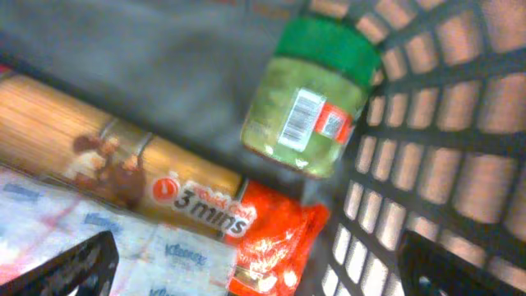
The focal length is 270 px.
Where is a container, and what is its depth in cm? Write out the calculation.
Location: (315, 85)
Edge pixels: (282, 162), (343, 23)
Span in pixels = √((343 − 282)² + (162 − 23)²) = 152 px
Physical span ≈ 9.2 cm
Depth = focal length × physical span ÷ span in pixels = 270 × 9.2 ÷ 152 = 16.3 cm
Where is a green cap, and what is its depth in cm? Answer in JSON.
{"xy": [320, 40], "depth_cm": 15.5}
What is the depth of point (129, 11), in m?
0.204
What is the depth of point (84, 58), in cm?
20.8
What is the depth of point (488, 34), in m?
0.110
